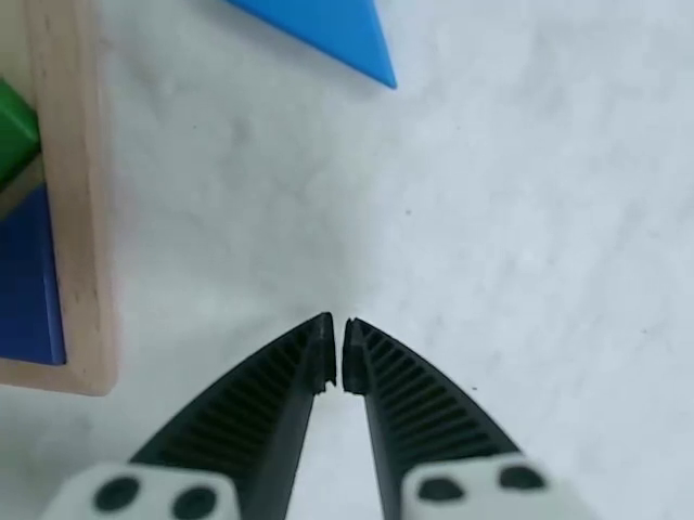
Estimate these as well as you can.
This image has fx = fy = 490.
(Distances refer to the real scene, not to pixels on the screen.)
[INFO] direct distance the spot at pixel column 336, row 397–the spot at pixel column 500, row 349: 4.8 centimetres.
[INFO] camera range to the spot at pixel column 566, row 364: 13.7 centimetres.
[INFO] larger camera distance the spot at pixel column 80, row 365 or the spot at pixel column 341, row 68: The spot at pixel column 80, row 365.
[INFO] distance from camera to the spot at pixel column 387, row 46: 10.7 centimetres.
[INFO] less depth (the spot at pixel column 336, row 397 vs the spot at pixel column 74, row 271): The spot at pixel column 74, row 271.
